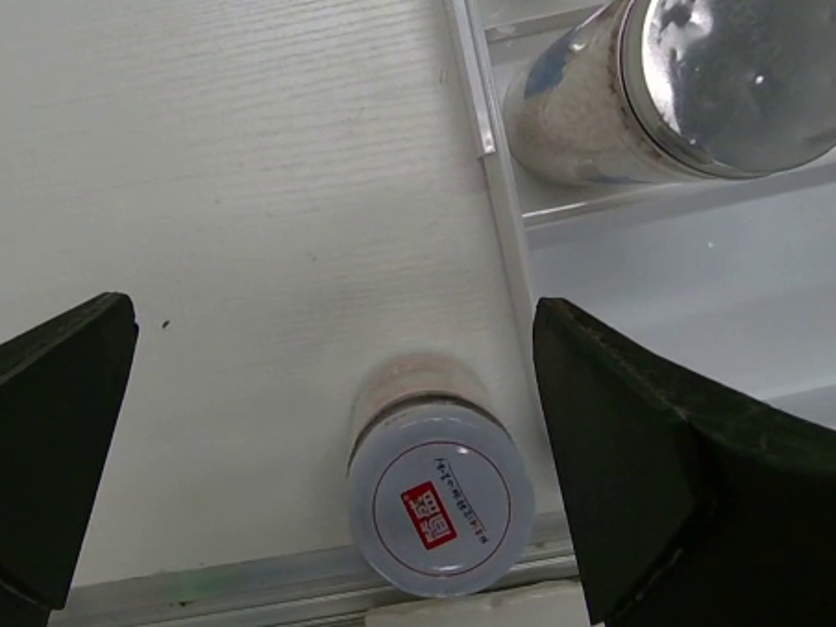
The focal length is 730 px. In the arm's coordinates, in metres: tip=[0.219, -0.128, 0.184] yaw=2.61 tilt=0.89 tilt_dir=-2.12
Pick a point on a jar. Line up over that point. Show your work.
Jar: pixel (441, 498)
Where the gripper would land: (337, 268)
Error right in the image ~ 0.035 m
Error up in the image ~ -0.069 m
Image right, in the arm's axes = (cos(yaw), sin(yaw)) = (cos(2.61), sin(2.61)) = (-0.862, 0.507)
Image up, in the arm's axes = (-sin(yaw), cos(yaw)) = (-0.507, -0.862)
Move = error right * image right + error up * image up = 0.035 * (-0.862, 0.507) + (-0.069) * (-0.507, -0.862) = (0.005, 0.077) m
Goal = tip + move = (0.219, -0.128) + (0.005, 0.077) = (0.224, -0.051) m
Distance to move = sqrt(0.005**2 + 0.077**2) = 0.077 m
Lined up before the move (within 0.02 m)? 0.077 >= 0.02, so no
